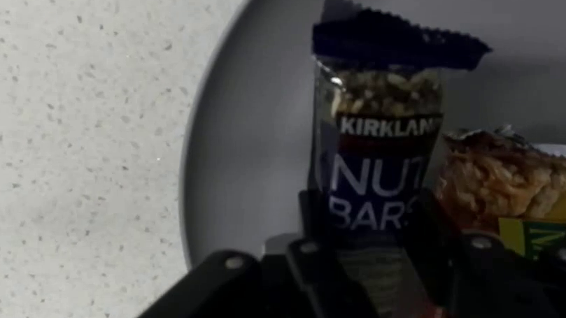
| the nut bar at 387,138 depth estimate (centimeters) | 13.5 |
| farther one between the surface at 504,233 and the surface at 413,96 | surface at 504,233 |
| depth at the surface at 350,116 (centimeters) | 13.3 |
| camera depth of the surface at 301,25 (centimeters) | 18.4 |
| the surface at 503,105 distance from viewpoint (centimeters) | 18.8 |
